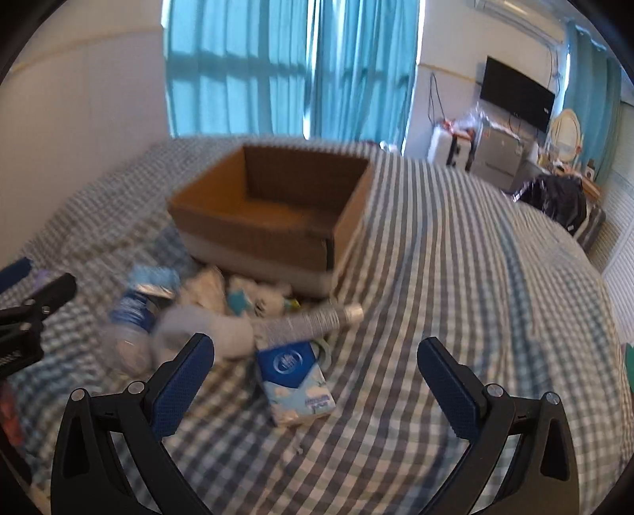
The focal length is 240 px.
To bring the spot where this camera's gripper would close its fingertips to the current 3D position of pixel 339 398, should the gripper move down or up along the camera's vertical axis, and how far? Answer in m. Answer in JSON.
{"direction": "down", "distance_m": 0.085}

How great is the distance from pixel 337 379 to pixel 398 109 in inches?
91.92

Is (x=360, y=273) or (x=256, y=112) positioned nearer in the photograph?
(x=360, y=273)

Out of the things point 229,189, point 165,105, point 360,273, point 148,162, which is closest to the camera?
point 360,273

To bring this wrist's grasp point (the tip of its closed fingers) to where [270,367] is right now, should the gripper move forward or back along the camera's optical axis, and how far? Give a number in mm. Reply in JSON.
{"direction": "forward", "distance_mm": 70}

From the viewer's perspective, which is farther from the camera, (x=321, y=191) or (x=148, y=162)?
(x=148, y=162)

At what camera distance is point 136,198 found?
44.5 centimetres

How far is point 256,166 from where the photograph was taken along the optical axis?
15.23 inches

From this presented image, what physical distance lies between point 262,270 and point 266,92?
59.31 inches

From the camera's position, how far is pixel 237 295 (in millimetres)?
253

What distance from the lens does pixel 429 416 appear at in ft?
0.565

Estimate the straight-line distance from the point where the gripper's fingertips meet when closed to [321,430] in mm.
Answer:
110

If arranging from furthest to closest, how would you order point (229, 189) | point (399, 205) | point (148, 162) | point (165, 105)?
1. point (165, 105)
2. point (148, 162)
3. point (399, 205)
4. point (229, 189)

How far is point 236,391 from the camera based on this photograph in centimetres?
20.1

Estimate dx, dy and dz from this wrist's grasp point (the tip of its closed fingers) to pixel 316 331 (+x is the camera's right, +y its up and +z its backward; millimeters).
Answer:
(-2, -29, -109)

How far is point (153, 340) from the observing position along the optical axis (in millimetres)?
187

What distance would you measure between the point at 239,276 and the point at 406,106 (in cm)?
221.8

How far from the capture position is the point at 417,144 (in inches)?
73.72

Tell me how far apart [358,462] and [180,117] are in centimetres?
122.7

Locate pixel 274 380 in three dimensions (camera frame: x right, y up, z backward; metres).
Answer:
(-0.036, -0.097, -0.191)

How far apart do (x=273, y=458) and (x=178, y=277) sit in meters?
0.271

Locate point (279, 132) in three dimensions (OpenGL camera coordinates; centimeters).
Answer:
(-28.0, 101.3, -163.6)

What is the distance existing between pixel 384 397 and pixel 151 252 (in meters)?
0.370

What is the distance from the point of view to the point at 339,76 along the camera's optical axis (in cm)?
173.7

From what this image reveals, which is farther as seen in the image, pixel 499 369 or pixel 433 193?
pixel 433 193

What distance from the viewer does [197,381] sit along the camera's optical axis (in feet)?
0.275

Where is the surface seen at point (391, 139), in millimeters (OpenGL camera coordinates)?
(714, 1210, -2038)
